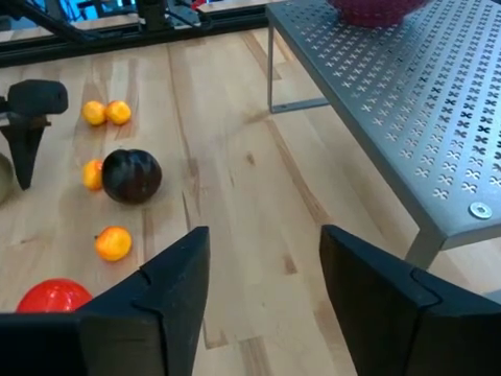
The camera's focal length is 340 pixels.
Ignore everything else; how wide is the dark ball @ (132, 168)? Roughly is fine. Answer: Something like 2 inches.
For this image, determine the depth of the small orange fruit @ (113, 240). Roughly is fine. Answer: Roughly 12 inches.
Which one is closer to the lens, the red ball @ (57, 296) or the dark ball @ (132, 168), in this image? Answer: It looks like the red ball is nearer.
